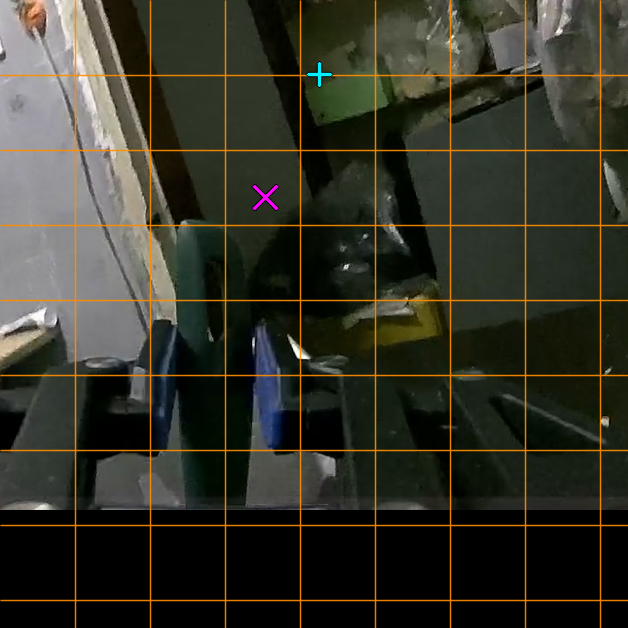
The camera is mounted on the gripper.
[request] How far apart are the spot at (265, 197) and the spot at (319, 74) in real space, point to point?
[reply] 0.44m.
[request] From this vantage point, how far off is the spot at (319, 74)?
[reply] 2.00m.
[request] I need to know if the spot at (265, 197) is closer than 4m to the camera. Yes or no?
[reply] Yes.
